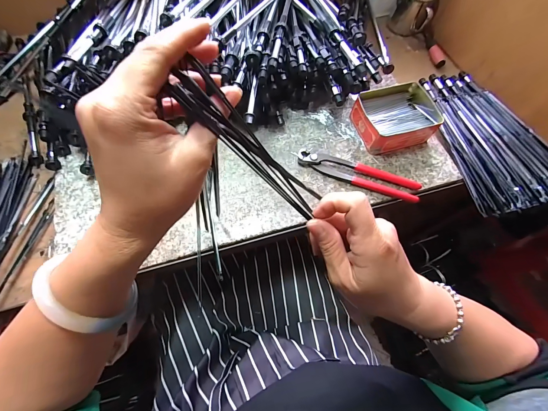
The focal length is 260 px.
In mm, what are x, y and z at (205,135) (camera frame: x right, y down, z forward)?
(-42, -43, 163)

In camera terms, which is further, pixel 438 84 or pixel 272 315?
pixel 438 84

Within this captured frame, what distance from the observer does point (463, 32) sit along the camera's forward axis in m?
0.563

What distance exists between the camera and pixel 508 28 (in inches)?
18.98

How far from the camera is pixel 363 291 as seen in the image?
7.86 inches

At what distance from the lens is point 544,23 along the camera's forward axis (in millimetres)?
429

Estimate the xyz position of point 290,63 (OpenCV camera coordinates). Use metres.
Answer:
(0.026, -0.223, 0.415)

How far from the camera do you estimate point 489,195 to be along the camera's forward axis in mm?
409

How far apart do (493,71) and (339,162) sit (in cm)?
40.0

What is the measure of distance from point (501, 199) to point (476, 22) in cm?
39.0

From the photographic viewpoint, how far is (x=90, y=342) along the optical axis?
18.8 centimetres

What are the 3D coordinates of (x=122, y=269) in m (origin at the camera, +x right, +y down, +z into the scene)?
(-0.098, 0.041, 0.171)

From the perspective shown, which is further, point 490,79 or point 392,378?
point 490,79

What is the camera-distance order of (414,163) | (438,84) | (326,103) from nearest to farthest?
(414,163), (326,103), (438,84)

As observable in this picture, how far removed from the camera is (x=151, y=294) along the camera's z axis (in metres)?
0.824

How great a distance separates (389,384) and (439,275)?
0.806 metres

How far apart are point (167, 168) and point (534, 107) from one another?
0.633m

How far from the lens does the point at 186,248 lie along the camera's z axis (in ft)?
1.228

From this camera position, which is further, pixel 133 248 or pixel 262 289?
pixel 262 289

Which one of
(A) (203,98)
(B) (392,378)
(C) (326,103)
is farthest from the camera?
(C) (326,103)

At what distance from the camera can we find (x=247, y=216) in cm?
39.9

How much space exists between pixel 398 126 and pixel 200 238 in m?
0.372

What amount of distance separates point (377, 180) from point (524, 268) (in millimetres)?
1312
